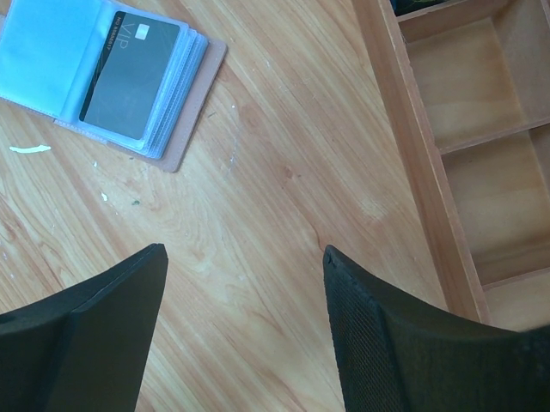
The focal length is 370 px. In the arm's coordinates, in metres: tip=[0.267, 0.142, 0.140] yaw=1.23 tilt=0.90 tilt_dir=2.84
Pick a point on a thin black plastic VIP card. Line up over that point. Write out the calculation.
Thin black plastic VIP card: at (136, 55)
Going straight down, the gripper lands at: (255, 236)
Gap right in the image ~ -0.085 m
Gap up in the image ~ 0.128 m
Image right, in the arm's axes = (cos(yaw), sin(yaw)) = (cos(1.23), sin(1.23)) = (0.334, 0.942)
Image up, in the arm's axes = (-sin(yaw), cos(yaw)) = (-0.942, 0.334)
Move = gap right * image right + gap up * image up = -0.085 * (0.334, 0.942) + 0.128 * (-0.942, 0.334) = (-0.149, -0.037) m
Goal = tip + move = (0.267, 0.142) + (-0.149, -0.037) = (0.118, 0.105) m
Length of the move = sqrt((-0.149)**2 + (-0.037)**2) = 0.154 m
Lined up before moving (within 0.02 m)? 0.154 >= 0.02, so no
